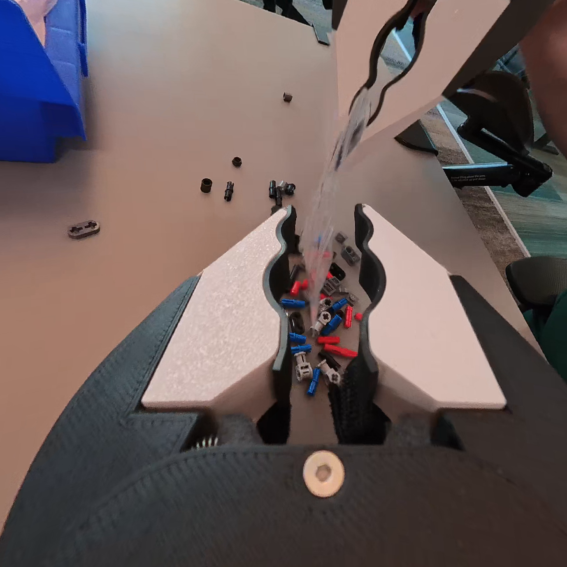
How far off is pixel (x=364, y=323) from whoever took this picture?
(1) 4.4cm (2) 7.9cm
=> 2
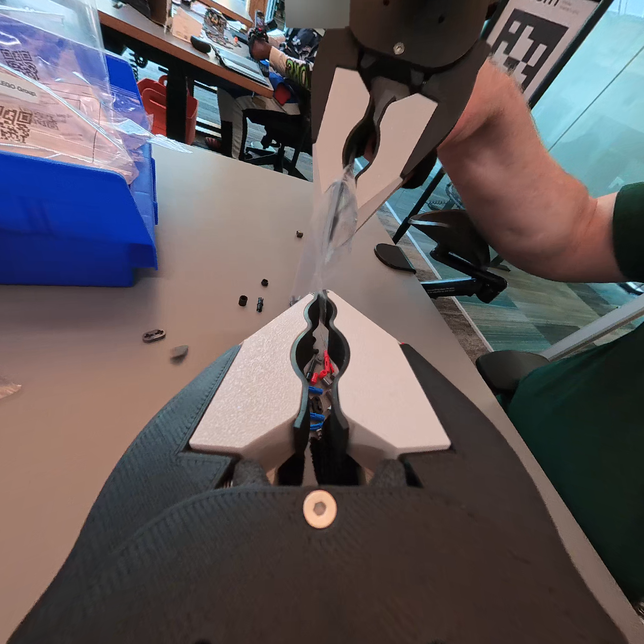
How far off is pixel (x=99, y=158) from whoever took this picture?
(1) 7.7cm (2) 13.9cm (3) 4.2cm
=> 2
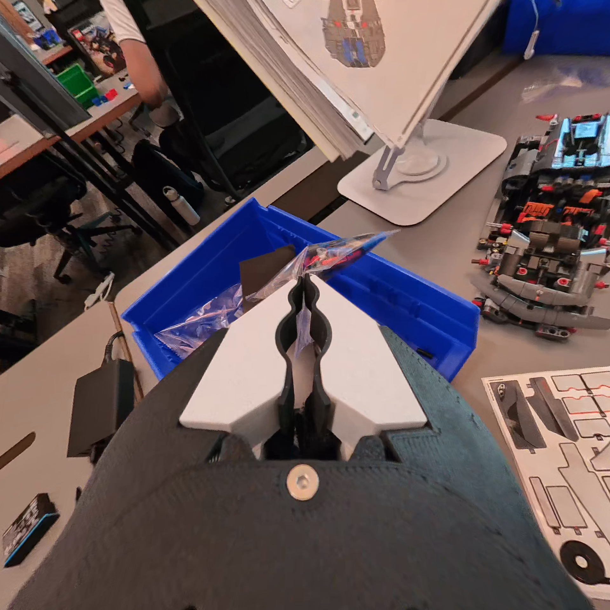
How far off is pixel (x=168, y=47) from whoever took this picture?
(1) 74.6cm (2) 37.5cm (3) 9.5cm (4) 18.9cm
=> 1
